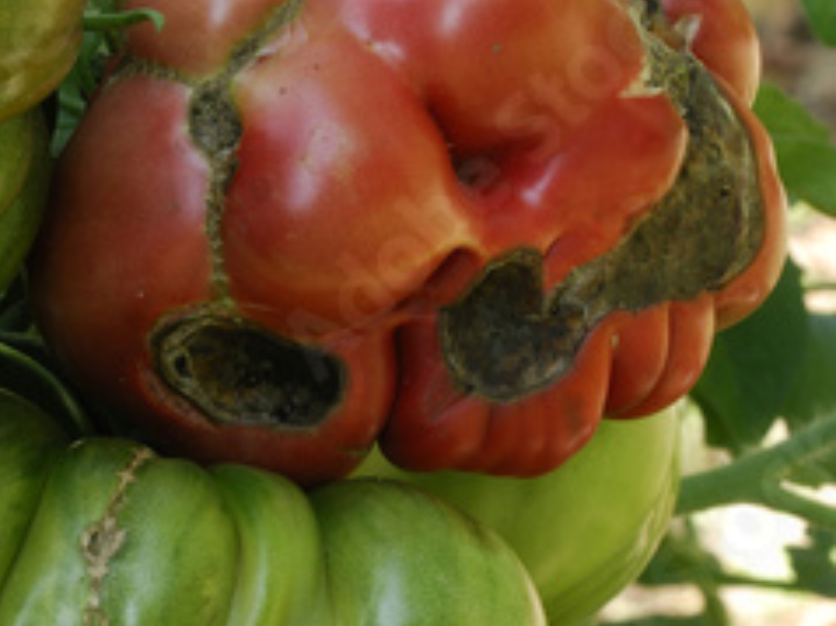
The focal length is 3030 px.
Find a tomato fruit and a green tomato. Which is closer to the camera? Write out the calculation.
Tomato fruit: pixel (404, 152), depth ≈ 40.0 cm
Green tomato: pixel (575, 512), depth ≈ 45.0 cm
Comparison: 40.0 < 45.0
Closer to the camera: tomato fruit
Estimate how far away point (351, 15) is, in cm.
40.6
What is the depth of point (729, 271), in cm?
43.8
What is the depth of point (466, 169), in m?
0.411
